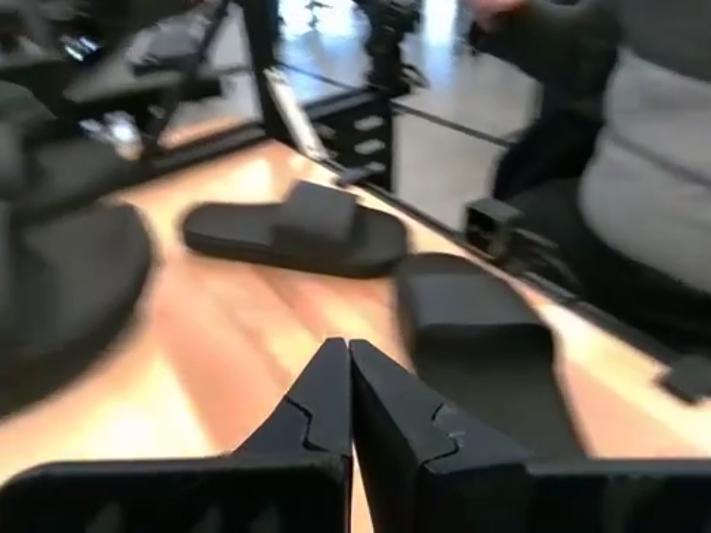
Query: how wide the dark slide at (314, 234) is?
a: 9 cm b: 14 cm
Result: a: 9 cm
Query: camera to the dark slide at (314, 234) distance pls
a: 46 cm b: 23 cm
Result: a: 46 cm
